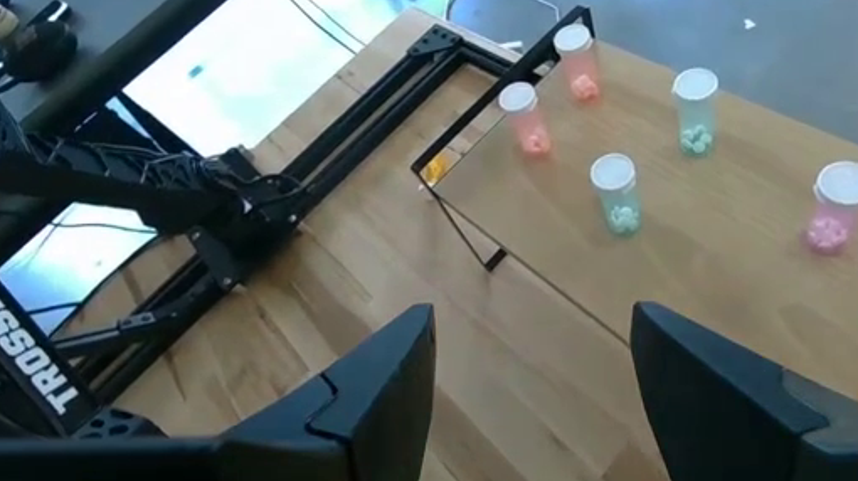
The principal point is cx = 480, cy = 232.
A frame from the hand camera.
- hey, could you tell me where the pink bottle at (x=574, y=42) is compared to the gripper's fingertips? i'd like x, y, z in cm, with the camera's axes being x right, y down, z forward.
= (5.1, -15.6, 28.8)
